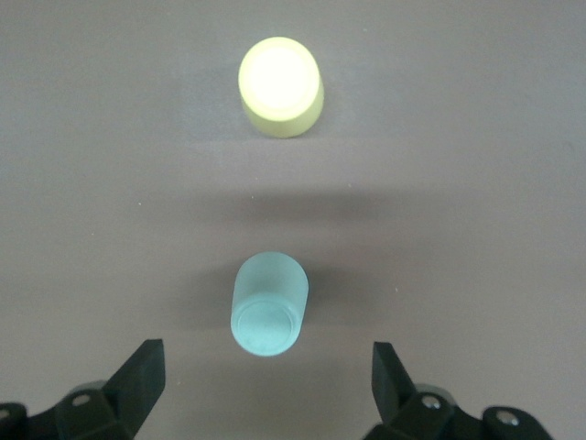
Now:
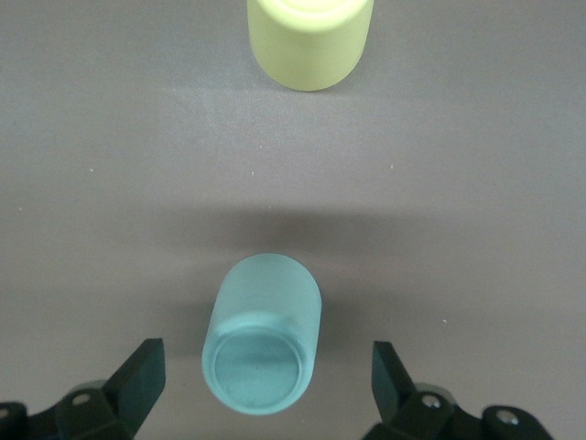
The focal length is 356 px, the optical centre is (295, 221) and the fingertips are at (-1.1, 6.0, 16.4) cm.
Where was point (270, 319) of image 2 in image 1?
[272, 297]
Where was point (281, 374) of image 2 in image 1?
[281, 329]
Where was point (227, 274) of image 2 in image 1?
[241, 266]
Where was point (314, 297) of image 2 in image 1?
[302, 281]
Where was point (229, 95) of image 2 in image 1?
[231, 144]
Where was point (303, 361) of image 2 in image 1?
[294, 320]
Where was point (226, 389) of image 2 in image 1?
[247, 341]
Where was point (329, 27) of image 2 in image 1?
[295, 117]
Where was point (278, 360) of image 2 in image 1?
[279, 321]
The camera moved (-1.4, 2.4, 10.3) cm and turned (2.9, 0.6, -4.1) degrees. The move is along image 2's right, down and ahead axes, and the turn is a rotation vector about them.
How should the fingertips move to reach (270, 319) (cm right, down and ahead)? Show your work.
Same point in image 1: (272, 297)
Lens distortion: small
With the camera's turn undone = (272, 297) rotated by (-2.9, -0.6, 4.1) degrees = (262, 314)
Parallax in x = 262 − 270 = -8 px, too small to triangulate
Estimated depth ≈ 17.4 cm
Right of the camera = (x − centre x) × depth ÷ focal length = (270 − 295) × 17.4 ÷ 356 = -1.2 cm
Down from the camera = (y − centre y) × depth ÷ focal length = (319 − 221) × 17.4 ÷ 356 = 4.8 cm
Offset = (right, down, depth) − fingertips = (-1.2, 4.8, 17.4) − (-1.1, 6.0, 16.4) = (-0.1, -1.2, 1.0) cm
Between the fingers? maybe
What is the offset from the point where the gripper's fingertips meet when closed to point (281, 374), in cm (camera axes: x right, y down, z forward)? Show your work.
Same point in image 1: (281, 329)
Lens distortion: small
With the camera's turn undone = (281, 329) rotated by (-2.9, -0.6, 4.1) degrees = (269, 348)
Parallax in y = 348 − 374 = -26 px
Pixels from centre = 348 − 221 = 127 px
Depth = (focal length × move down − pixels from centre × move ahead) ÷ parallax = (356 × 2.4 − 127 × 10.3) ÷ (-26) = (854.4 − 1308.1) ÷ (-26) = -453.7 ÷ (-26) = 17.4 cm
Right of the camera = (x − centre x) × depth ÷ focal length = (281 − 295) × 17.4 ÷ 356 = -0.7 cm
Down from the camera = (y − centre y) × depth ÷ focal length = (374 − 221) × 17.4 ÷ 356 = 7.5 cm
Offset = (right, down, depth) − fingertips = (-0.7, 7.5, 17.4) − (-1.1, 6.0, 16.4) = (0.4, 1.5, 1.0) cm
Between the fingers? maybe
